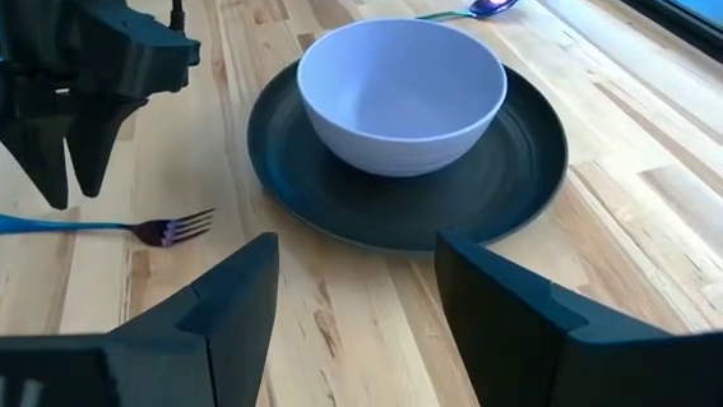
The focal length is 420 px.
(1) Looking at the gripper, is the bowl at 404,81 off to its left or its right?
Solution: right
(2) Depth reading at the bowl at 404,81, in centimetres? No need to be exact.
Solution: 37 cm
